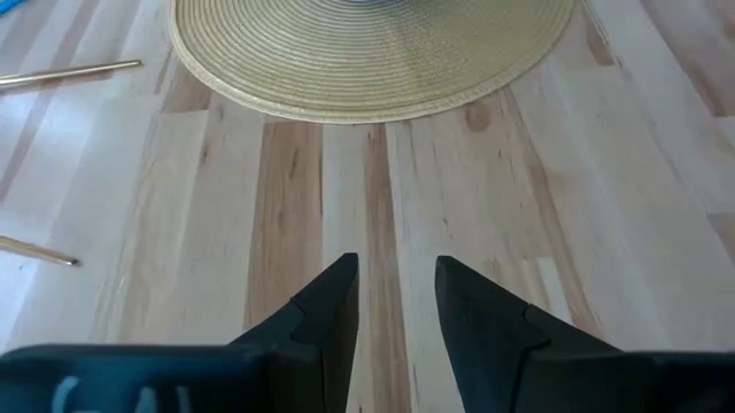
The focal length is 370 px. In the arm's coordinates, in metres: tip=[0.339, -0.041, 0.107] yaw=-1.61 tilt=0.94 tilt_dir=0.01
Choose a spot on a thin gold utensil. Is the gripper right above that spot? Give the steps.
Thin gold utensil: at (44, 252)
Spot straight below the gripper: (404, 355)
Gap right in the image: about -0.224 m
Gap up in the image: about 0.064 m
Image right, in the arm's axes = (cos(yaw), sin(yaw)) = (cos(-1.61), sin(-1.61)) = (-0.039, -0.999)
Image up, in the arm's axes = (-sin(yaw), cos(yaw)) = (0.999, -0.039)
Move = gap right * image right + gap up * image up = -0.224 * (-0.039, -0.999) + 0.064 * (0.999, -0.039) = (0.073, 0.221) m
Goal = tip + move = (0.339, -0.041) + (0.073, 0.221) = (0.412, 0.180) m
Distance to move = sqrt(0.073^2 + 0.221^2) = 0.233 m
Lined up (within 0.02 m)? 0.233 >= 0.02, so no
